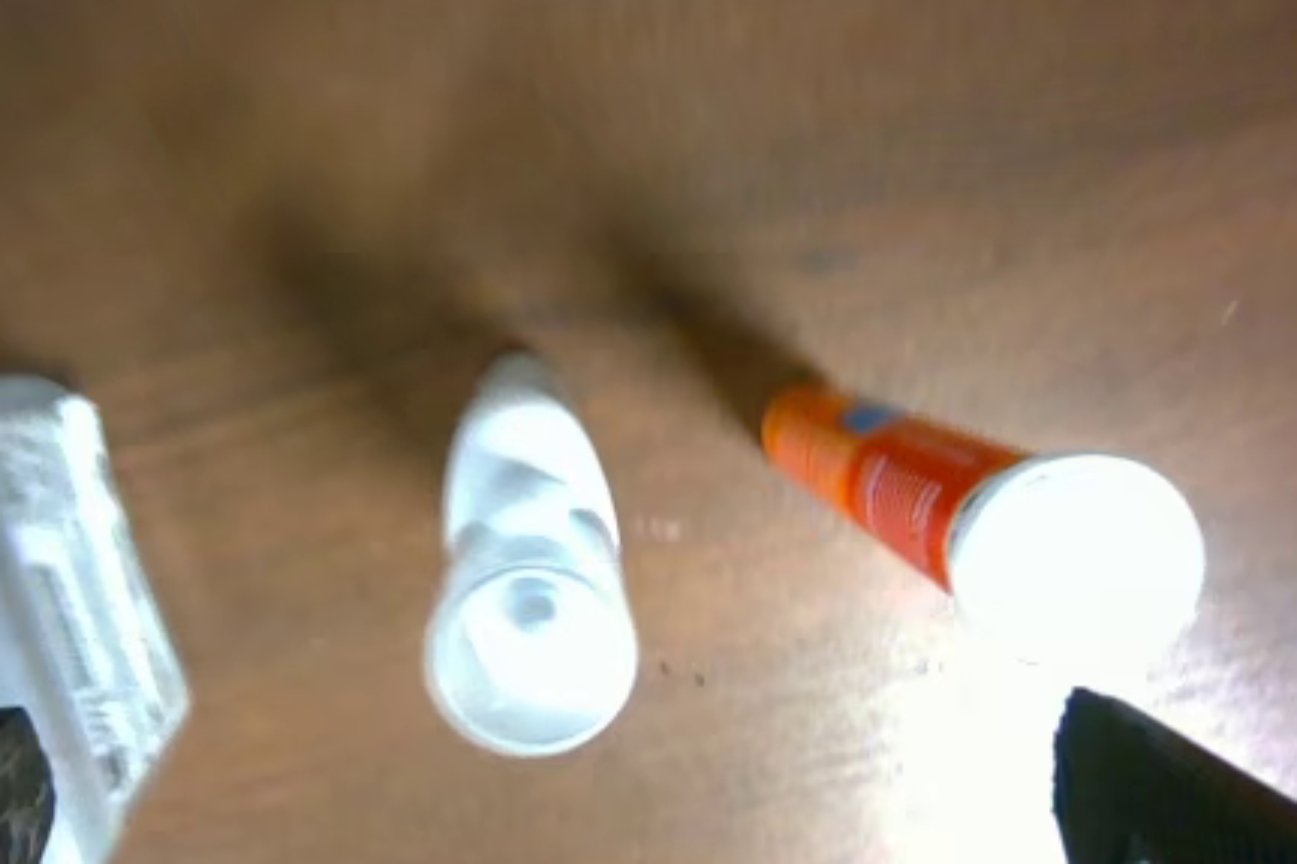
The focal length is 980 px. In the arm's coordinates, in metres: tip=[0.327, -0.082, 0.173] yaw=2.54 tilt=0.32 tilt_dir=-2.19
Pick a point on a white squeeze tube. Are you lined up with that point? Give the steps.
White squeeze tube: at (531, 630)
Spot straight below the gripper: (511, 582)
Offset right in the image ≈ 0.003 m
Offset up in the image ≈ -0.008 m
Image right, in the arm's axes = (cos(yaw), sin(yaw)) = (cos(2.54), sin(2.54)) = (-0.824, 0.566)
Image up, in the arm's axes = (-sin(yaw), cos(yaw)) = (-0.566, -0.824)
Move = offset right × image right + offset up × image up = 0.003 × (-0.824, 0.566) + (-0.008) × (-0.566, -0.824) = (0.002, 0.008) m
Goal = tip + move = (0.327, -0.082) + (0.002, 0.008) = (0.329, -0.074) m
Length of the move = √(0.002² + 0.008²) = 0.008 m
Lined up (within 0.02 m)? 0.008 < 0.02, so yes
